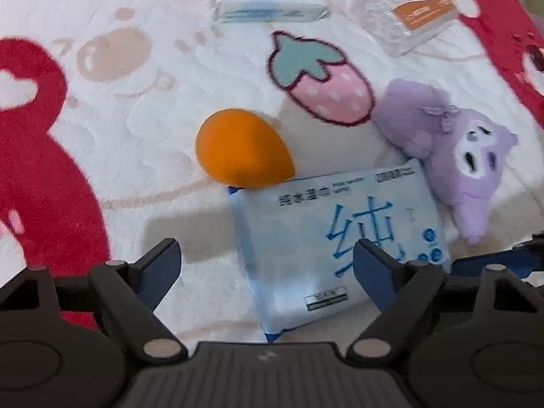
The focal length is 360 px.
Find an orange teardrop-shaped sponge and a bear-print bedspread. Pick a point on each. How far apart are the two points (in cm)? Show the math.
Orange teardrop-shaped sponge: pixel (238, 148), depth ~ 17.1 cm
Bear-print bedspread: pixel (47, 87), depth ~ 18.4 cm
Difference in the image plane ~ 12.4 cm
Depth difference = 18.4 - 17.1 = 1.3 cm
Total distance = sqrt(difference in the image plane**2 + depth difference**2) = sqrt(12.4**2 + 1.3**2) = 12.5 cm
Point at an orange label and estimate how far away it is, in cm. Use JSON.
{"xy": [416, 14], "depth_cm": 24.1}
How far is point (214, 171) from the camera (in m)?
0.17
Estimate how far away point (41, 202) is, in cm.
16.3
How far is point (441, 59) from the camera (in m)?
0.27
